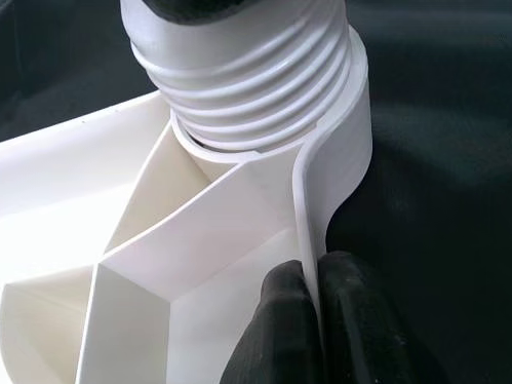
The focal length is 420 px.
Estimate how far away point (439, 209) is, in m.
0.127
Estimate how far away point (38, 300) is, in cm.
14.6
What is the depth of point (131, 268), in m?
0.134
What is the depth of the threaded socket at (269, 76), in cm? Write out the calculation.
Physical size ≈ 4.7 cm
Opposite edges: (149, 76), (347, 76)
Apparent size = 347 - 149 = 198 px
Distance from the camera = focal length * physical size / apparent size = 420 * 4.7 / 198 = 10.0 cm
